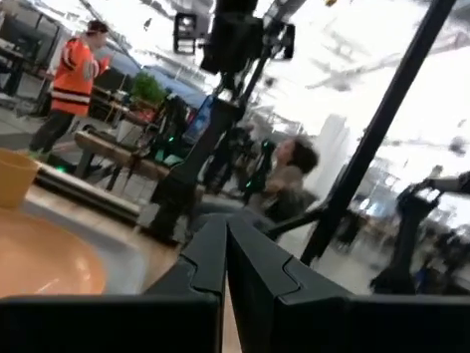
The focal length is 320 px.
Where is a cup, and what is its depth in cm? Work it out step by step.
Position in the image: (9, 170)
Opposite edges: (0, 207), (14, 152)
Span in pixels = sqrt((14 - 0)^2 + (207 - 152)^2) = 57 px
True span ≈ 9.3 cm
Depth = focal length * true span / span in pixels = 320 * 9.3 / 57 = 52.2 cm
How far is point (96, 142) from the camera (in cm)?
178.0
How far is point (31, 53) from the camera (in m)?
5.583
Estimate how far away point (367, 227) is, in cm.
470.3
